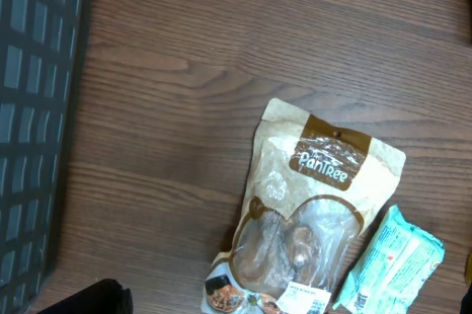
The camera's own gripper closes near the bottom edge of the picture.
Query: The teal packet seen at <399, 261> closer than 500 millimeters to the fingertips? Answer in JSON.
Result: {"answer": true}
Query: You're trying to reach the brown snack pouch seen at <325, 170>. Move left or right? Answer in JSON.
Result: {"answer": "right"}
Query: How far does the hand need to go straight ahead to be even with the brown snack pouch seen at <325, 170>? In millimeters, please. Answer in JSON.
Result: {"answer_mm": 238}
